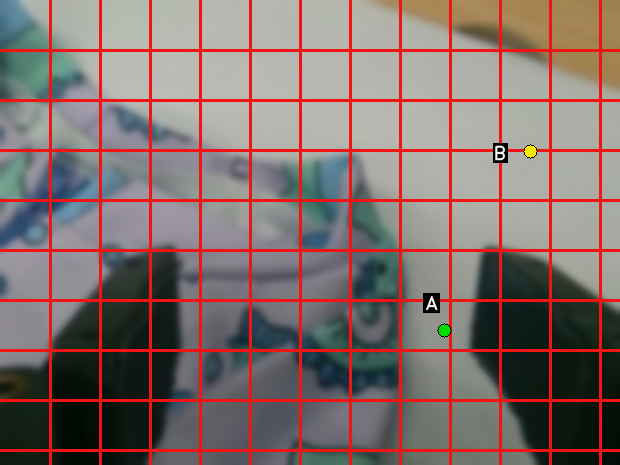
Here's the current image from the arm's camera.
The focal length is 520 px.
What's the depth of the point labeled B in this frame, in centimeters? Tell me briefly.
Looks like 15.9 centimeters.
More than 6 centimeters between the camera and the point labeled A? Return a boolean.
True
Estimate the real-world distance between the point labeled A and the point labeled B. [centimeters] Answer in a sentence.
My estimate is 6.6 centimeters.
